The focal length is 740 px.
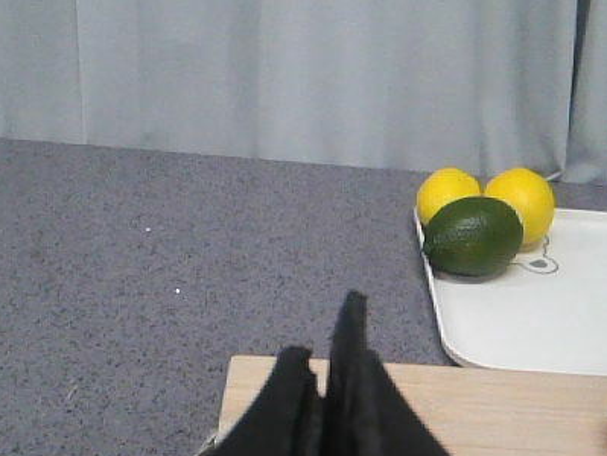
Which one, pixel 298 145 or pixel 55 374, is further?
pixel 298 145

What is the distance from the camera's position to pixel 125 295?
564 millimetres

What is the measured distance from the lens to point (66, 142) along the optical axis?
2.640 ft

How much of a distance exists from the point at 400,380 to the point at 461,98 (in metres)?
0.41

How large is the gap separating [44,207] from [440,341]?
37.3 centimetres

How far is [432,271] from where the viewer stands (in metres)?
0.62

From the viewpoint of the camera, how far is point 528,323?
56.4cm

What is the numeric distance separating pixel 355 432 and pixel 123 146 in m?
0.75

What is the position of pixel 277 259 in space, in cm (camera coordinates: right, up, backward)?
(-2.2, -2.6, -62.8)

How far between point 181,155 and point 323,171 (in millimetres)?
153

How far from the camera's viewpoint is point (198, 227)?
667mm

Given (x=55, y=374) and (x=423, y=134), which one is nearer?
(x=55, y=374)

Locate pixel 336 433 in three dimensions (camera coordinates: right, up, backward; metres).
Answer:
(0.005, -0.030, -0.107)

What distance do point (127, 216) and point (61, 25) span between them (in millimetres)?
212

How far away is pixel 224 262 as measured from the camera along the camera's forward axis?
617 mm

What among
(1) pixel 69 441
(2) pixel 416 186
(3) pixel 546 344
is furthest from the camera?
(2) pixel 416 186

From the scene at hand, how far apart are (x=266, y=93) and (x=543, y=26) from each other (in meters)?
0.29

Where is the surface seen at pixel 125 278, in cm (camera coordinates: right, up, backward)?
(-13.7, -3.9, -58.5)

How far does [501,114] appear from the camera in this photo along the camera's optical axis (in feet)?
2.60

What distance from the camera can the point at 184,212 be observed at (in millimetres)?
691

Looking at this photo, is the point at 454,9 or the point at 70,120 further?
the point at 70,120

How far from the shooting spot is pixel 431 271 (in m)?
0.62

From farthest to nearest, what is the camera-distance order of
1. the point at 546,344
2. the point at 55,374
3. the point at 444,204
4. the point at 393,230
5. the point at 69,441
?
1. the point at 393,230
2. the point at 444,204
3. the point at 546,344
4. the point at 55,374
5. the point at 69,441
